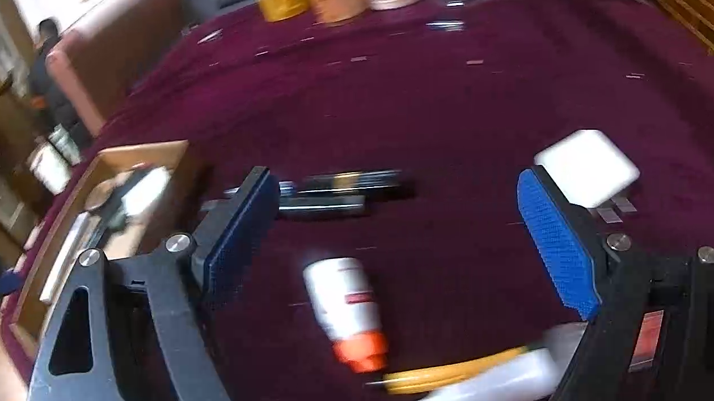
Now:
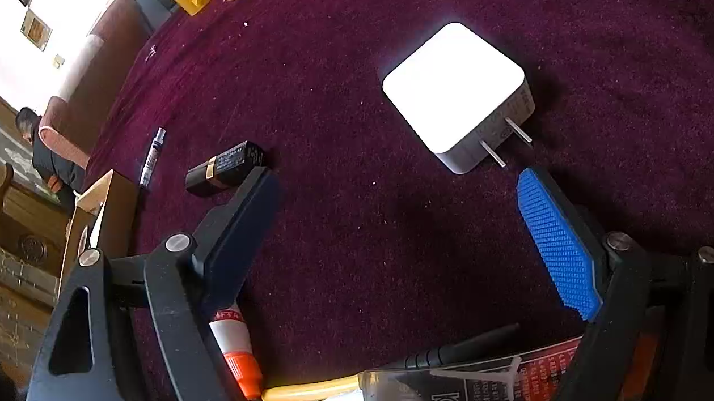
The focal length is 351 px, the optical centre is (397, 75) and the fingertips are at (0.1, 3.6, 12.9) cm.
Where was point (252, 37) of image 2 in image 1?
[372, 73]
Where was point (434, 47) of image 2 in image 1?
[580, 141]
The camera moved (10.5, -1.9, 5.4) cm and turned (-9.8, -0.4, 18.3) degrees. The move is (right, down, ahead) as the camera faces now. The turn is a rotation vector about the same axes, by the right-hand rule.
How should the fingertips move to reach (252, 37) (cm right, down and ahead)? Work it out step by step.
Same point in image 1: (372, 73)
Lens distortion: too large to triangulate
Estimated depth ≈ 32.2 cm
Right of the camera ≈ -14.3 cm
Down from the camera ≈ -3.8 cm
Offset = (right, down, depth) - fingertips = (-14.3, -3.8, 32.2) - (0.1, 3.6, 12.9) = (-14.4, -7.4, 19.3) cm
Between the fingers? no
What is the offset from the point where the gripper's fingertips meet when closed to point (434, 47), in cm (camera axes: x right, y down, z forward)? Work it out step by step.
Same point in image 1: (580, 141)
Lens distortion: too large to triangulate
Estimated depth ≈ 15.0 cm
Right of the camera = (x - centre x) × depth / focal length = (434 - 397) × 15.0 / 351 = 1.6 cm
Down from the camera = (y - centre y) × depth / focal length = (47 - 75) × 15.0 / 351 = -1.2 cm
Offset = (right, down, depth) - fingertips = (1.6, -1.2, 15.0) - (0.1, 3.6, 12.9) = (1.5, -4.8, 2.1) cm
Between the fingers? no
